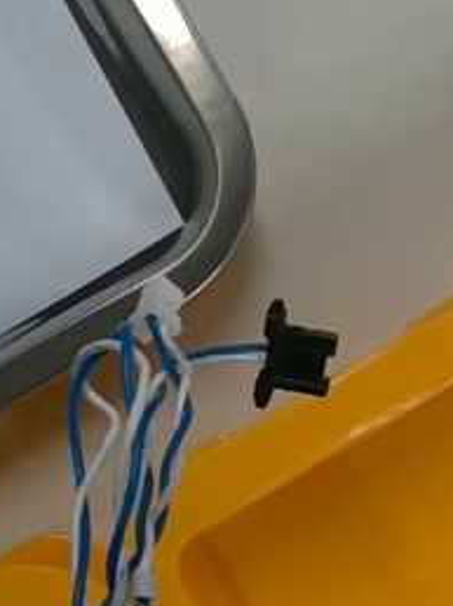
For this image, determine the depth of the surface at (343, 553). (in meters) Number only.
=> 0.280
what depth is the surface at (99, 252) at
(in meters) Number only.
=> 0.274
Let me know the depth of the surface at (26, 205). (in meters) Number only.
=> 0.275
